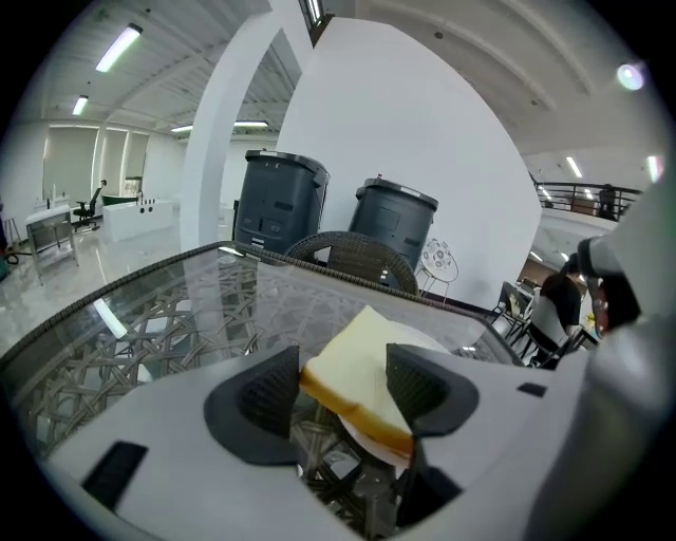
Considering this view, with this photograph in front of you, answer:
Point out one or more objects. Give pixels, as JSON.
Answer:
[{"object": "bread", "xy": [354, 372]}, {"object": "plate", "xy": [419, 337]}]

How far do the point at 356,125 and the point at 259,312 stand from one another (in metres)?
2.008

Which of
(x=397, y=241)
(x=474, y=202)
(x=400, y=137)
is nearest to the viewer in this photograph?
(x=397, y=241)

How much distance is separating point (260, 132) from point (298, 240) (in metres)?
4.535

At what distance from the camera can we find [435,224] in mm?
1659

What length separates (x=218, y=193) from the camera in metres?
0.964

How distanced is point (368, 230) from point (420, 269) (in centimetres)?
119.6

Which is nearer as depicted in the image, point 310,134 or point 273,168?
point 273,168

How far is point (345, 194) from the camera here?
1.624m

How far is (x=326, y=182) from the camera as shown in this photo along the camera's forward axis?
3.926 feet

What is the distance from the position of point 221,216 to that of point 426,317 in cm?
522.8

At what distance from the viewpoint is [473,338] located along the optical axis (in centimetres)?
23.5

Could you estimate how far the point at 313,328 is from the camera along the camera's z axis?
0.598 ft

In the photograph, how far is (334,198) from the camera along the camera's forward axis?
164.2cm

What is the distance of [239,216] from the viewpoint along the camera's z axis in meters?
1.006

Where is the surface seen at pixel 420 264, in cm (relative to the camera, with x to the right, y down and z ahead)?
(89.9, -5.6, 166.1)

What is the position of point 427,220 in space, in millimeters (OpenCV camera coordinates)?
(610, -347, 1009)

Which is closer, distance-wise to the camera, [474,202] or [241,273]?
[241,273]
